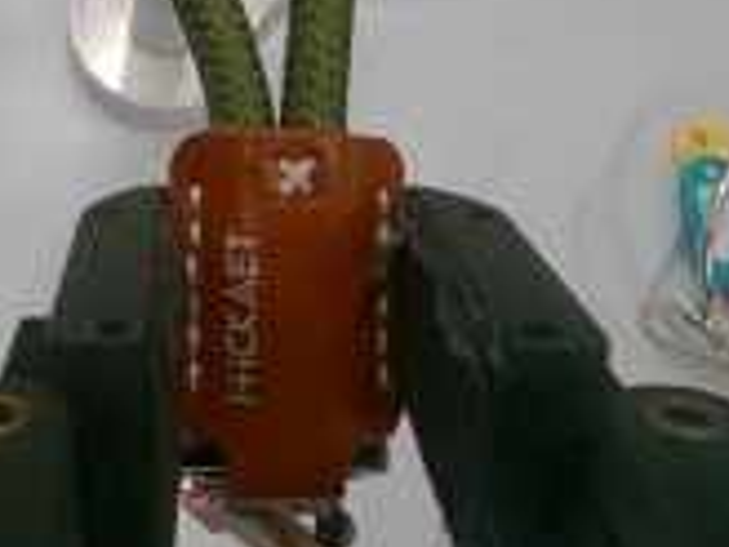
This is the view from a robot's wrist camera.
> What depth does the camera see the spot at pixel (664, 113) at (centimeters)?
36.9 cm
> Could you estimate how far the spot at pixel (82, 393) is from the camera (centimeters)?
7.8 cm
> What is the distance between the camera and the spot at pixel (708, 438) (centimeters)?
8.0 cm
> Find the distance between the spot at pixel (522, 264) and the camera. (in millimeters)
97 mm
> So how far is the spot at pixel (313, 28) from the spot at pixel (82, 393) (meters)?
0.055 m
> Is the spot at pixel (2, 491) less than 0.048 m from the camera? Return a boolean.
False
